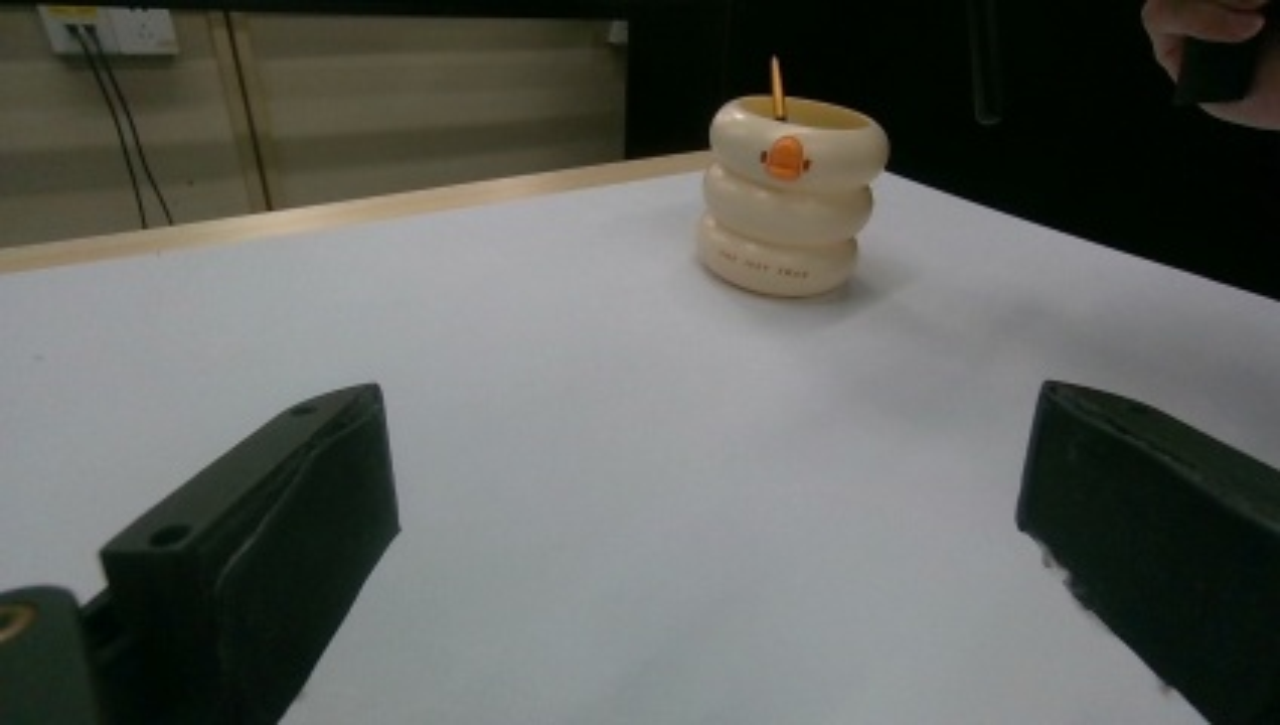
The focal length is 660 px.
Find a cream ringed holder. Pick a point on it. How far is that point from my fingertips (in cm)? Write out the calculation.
Where the fingertips would meet: at (695, 406), depth ≈ 11.4 cm
Cream ringed holder: at (786, 200), depth ≈ 35.6 cm
Ahead = object depth − fingertip depth = 35.6 − 11.4 = 24.2 cm
Right of the fingertips ≈ 7.0 cm
Down from the fingertips ≈ -9.6 cm
Straight-line distance = √(ahead² + right² + down²) = √(24.2² + 7.0² + (-9.6)²) = 27.0 cm
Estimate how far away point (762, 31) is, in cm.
140.1
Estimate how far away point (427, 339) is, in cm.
31.7
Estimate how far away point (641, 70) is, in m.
1.443
